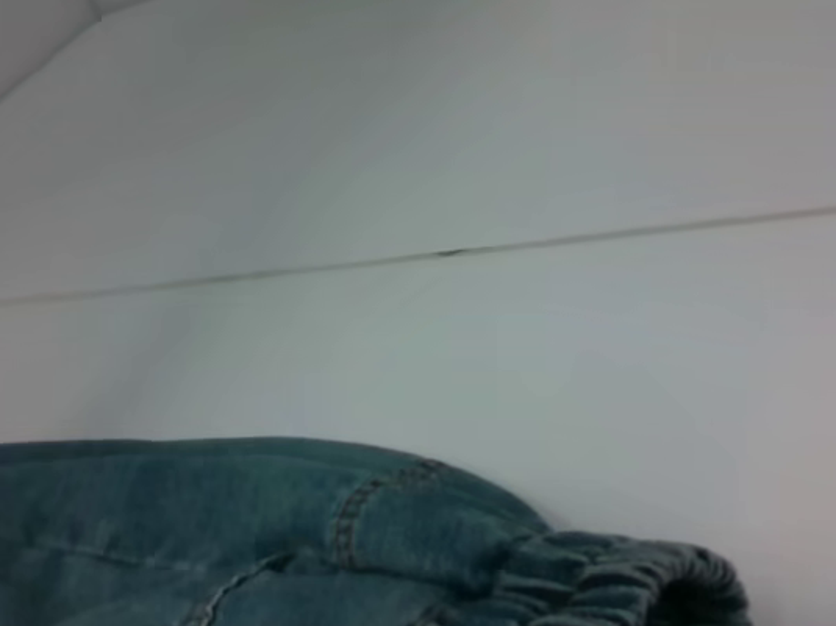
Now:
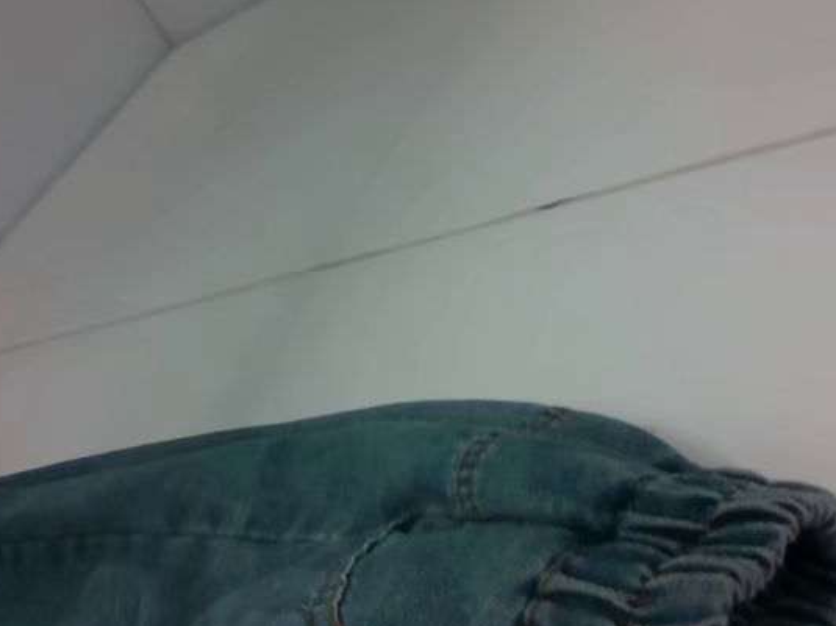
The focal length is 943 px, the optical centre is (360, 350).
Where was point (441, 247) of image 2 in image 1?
[339, 279]
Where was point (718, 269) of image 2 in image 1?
[596, 346]
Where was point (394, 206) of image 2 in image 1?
[299, 228]
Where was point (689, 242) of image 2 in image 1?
[574, 314]
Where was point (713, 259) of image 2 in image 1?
[593, 336]
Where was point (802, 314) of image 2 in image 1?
[667, 405]
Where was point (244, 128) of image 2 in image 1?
[160, 118]
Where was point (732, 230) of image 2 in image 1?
[614, 308]
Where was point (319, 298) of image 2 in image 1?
[211, 313]
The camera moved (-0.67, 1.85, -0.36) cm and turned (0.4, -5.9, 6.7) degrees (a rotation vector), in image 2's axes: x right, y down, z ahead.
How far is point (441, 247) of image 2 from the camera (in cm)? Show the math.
Match in image 1: (339, 279)
Lens distortion: small
Without the rotation = (339, 279) rotated by (-0.4, 5.9, -6.7) degrees = (428, 283)
Parallax in y = 283 - 247 = 36 px
Pixels from centre = 283 - 350 = -67 px
Depth = (focal length * move down - pixels from centre * move ahead) / parallax = (943 * 1.85 - (-67) * (-0.36)) / 36 = (1744.55 - 24.12) / 36 = 1720.43 / 36 = 47.8 cm
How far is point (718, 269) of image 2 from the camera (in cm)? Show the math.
Match in image 1: (596, 346)
Lens distortion: small
Without the rotation = (596, 346) rotated by (-0.4, 5.9, -6.7) degrees = (700, 318)
Parallax in y = 318 - 269 = 49 px
Pixels from centre = 318 - 350 = -32 px
Depth = (focal length * move down - pixels from centre * move ahead) / parallax = (943 * 1.85 - (-32) * (-0.36)) / 49 = (1744.55 - 11.52) / 49 = 1733.03 / 49 = 35.4 cm
